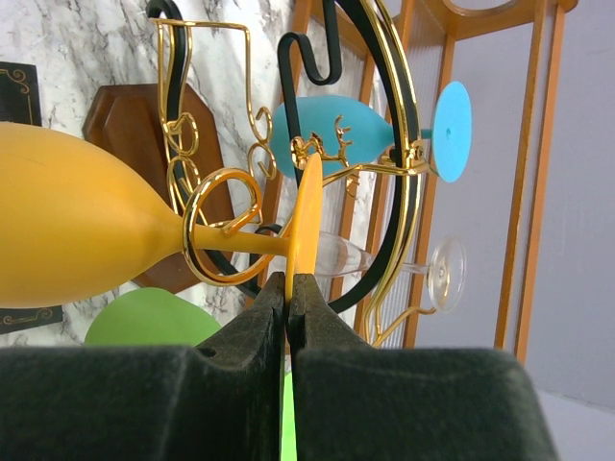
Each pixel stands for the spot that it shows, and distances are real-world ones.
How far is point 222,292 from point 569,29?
22.95 inches

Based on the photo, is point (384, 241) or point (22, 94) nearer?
point (384, 241)

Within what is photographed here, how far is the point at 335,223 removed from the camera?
614 mm

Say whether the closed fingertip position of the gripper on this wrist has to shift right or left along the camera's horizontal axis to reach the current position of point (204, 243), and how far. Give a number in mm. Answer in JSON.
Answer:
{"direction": "left", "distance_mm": 35}

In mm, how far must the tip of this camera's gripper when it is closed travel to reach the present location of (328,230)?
453

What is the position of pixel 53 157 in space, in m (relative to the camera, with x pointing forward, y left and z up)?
(0.135, 0.093, 0.027)

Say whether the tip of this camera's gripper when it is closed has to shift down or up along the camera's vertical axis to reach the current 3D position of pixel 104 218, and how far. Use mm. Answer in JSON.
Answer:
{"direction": "up", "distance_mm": 23}

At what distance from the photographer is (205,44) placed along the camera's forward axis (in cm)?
42.5

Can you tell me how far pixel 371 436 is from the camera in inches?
1.17

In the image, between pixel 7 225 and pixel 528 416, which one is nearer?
pixel 528 416

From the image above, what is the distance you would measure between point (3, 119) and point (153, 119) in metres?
0.12

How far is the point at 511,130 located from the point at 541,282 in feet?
0.83

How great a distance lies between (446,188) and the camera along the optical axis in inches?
26.58

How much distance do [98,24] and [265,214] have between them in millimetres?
262

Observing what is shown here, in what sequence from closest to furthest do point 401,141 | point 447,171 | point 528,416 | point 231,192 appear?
point 528,416 < point 401,141 < point 447,171 < point 231,192

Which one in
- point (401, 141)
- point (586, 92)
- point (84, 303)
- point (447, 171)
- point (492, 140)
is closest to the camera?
point (401, 141)

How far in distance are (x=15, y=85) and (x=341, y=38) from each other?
45.0cm

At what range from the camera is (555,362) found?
62.7cm

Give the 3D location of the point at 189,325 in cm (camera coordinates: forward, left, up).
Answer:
(25.3, 8.0, -6.2)

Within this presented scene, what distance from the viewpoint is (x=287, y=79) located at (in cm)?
24.5

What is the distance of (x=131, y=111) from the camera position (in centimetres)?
35.7

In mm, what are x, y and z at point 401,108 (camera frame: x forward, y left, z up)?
(193, -47, 64)

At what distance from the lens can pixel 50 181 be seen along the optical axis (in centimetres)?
13.0

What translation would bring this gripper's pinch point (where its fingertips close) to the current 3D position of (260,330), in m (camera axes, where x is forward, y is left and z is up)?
(-0.062, 0.004, -0.004)

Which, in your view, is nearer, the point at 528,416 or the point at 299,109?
the point at 528,416

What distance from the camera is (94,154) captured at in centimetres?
14.8
